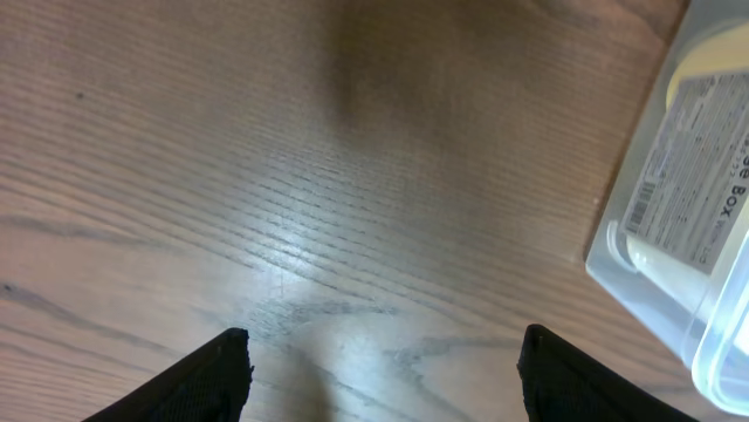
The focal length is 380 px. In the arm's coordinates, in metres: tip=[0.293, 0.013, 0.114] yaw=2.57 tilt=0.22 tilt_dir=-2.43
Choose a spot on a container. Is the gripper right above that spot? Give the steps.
Container: pixel (670, 265)
Going straight down, the gripper lands at: (362, 219)
Offset right in the picture ≈ 0.134 m
Offset up in the picture ≈ -0.004 m
Picture right, in the arm's axes = (cos(yaw), sin(yaw)) = (cos(2.57), sin(2.57)) = (-0.841, 0.541)
Picture up, in the arm's axes = (-sin(yaw), cos(yaw)) = (-0.541, -0.841)
Move = offset right × picture right + offset up × picture up = 0.134 × (-0.841, 0.541) + (-0.004) × (-0.541, -0.841) = (-0.111, 0.076) m
New position = tip + move = (0.293, 0.013) + (-0.111, 0.076) = (0.182, 0.089) m
Length of the move = √((-0.111)² + 0.076²) = 0.135 m
Lined up (within 0.02 m)? 0.135 ≥ 0.02, so no
